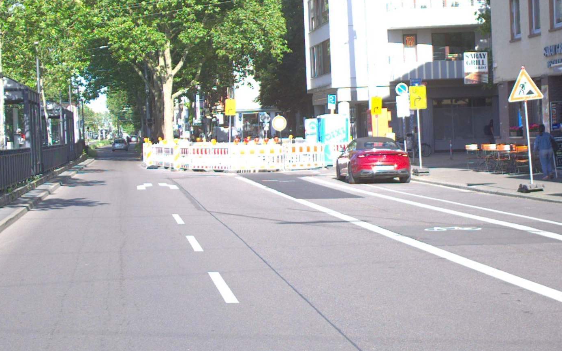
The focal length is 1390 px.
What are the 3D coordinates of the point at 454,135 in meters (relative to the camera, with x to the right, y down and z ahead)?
(9.55, -2.21, 76.41)

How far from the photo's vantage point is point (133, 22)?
78.8 metres

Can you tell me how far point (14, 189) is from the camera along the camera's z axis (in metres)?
29.8

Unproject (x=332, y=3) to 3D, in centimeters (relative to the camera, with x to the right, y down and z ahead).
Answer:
(292, -965, 7829)

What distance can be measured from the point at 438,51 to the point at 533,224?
50879 mm

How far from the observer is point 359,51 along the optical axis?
73.5 meters

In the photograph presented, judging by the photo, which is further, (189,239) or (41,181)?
(41,181)

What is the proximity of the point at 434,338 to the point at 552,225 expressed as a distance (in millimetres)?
13400

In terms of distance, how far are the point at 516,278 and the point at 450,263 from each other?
1.96 metres

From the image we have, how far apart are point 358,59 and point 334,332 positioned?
207ft

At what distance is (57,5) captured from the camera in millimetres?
33496

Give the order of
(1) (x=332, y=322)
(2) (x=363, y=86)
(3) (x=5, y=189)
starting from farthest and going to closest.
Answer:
(2) (x=363, y=86), (3) (x=5, y=189), (1) (x=332, y=322)

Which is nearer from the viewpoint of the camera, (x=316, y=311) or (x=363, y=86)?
(x=316, y=311)

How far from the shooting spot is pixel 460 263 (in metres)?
17.1

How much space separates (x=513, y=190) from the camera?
3586cm

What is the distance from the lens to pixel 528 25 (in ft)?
149

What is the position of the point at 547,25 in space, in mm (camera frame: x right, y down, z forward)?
(8248, -4631, 43117)

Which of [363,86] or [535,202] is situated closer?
[535,202]

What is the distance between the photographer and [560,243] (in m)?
20.1

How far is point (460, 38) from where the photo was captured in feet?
243

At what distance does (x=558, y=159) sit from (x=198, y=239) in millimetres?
19189

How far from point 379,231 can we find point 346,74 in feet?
168

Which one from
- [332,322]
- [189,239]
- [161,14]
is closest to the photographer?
[332,322]
